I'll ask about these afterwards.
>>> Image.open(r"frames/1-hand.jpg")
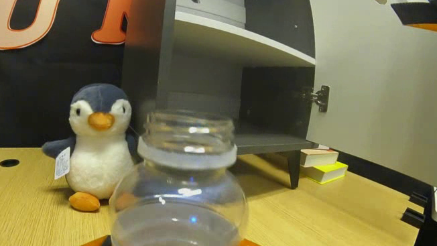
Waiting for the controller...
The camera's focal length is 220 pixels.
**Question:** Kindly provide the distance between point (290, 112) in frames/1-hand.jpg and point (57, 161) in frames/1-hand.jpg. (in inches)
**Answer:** 19.9 in.

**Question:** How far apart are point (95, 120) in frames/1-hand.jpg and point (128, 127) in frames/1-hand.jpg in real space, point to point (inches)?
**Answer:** 2.9 in.

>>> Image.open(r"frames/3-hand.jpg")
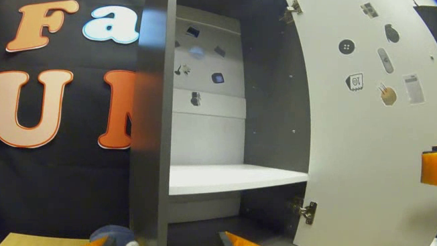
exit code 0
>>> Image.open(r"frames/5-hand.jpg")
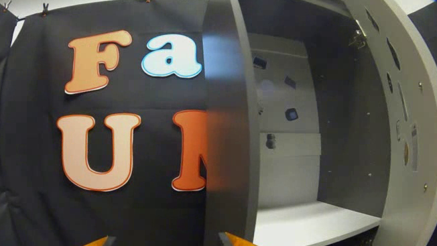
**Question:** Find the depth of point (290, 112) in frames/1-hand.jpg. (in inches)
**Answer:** 19.5 in.

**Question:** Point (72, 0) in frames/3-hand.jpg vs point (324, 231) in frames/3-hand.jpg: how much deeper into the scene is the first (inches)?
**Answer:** 10.1 in.

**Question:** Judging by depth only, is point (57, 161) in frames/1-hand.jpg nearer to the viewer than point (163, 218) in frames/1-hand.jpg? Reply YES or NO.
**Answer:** NO.

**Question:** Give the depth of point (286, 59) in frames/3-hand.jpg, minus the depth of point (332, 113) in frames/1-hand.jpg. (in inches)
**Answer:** 6.5 in.

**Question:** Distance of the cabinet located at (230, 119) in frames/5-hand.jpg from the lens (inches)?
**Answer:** 15.4 in.

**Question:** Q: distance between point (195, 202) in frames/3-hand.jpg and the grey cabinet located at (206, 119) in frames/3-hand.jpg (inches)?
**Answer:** 11.0 in.

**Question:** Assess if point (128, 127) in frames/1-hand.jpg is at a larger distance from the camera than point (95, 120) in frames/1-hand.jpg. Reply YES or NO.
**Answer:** YES.

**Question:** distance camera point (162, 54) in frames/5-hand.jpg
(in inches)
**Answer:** 31.6 in.

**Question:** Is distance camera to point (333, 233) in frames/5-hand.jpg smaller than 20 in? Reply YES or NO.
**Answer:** YES.

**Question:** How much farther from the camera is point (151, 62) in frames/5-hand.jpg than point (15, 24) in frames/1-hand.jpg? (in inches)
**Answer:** 15.6 in.

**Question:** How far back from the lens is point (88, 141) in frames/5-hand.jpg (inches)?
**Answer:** 25.7 in.

